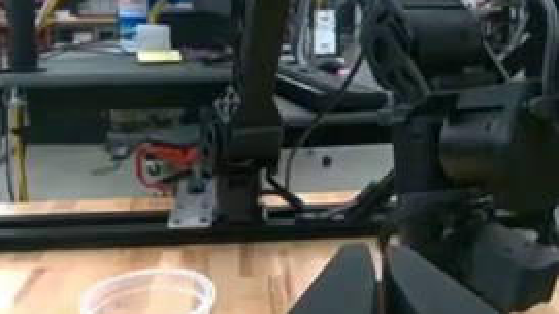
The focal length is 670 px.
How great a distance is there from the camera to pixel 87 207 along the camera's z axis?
2.784 feet

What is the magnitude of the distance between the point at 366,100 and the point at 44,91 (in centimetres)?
53.7

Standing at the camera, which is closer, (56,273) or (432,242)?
(432,242)

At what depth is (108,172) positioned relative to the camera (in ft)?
10.75

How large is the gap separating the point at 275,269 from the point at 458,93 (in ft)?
1.17

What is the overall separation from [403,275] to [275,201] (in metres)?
0.76

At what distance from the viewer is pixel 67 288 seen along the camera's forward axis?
66.6 cm

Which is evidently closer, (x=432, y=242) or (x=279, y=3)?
(x=432, y=242)

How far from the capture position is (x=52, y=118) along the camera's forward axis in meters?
1.12

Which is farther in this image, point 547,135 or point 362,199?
point 362,199

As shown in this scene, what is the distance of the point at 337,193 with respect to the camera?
890 mm

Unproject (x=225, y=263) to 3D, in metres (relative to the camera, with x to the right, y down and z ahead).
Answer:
(-0.056, 0.113, 0.716)

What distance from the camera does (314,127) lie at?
45.00 inches

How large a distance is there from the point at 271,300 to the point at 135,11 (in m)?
0.97

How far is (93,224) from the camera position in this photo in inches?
31.60

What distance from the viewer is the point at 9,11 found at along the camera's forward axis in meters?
1.10

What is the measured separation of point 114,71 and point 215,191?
16.35 inches

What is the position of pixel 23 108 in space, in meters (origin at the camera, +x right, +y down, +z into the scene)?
(-0.409, -0.078, 1.093)

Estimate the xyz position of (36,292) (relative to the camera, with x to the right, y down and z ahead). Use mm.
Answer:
(-234, 131, 657)

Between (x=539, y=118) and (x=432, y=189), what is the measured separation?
0.09 m

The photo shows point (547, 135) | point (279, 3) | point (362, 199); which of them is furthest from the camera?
point (362, 199)

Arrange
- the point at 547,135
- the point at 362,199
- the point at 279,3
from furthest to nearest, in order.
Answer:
1. the point at 362,199
2. the point at 279,3
3. the point at 547,135

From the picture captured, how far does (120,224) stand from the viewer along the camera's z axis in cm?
80.0
